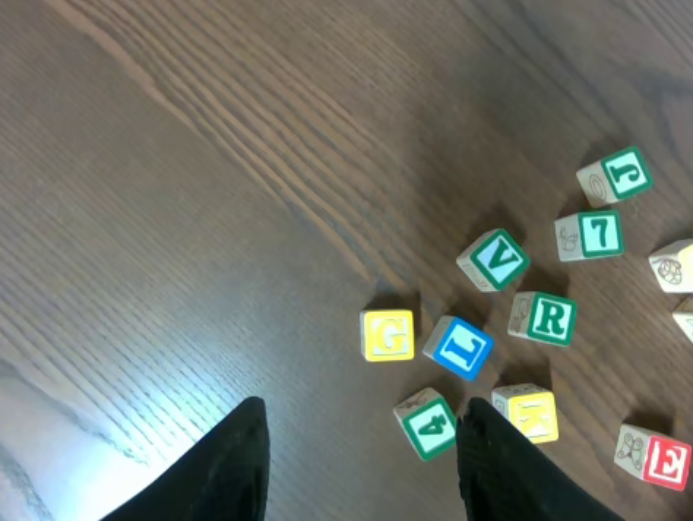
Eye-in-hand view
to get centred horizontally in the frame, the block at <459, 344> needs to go left.
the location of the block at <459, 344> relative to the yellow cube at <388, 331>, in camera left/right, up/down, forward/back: 1.8 inches right, 0.3 inches down and 0.1 inches forward
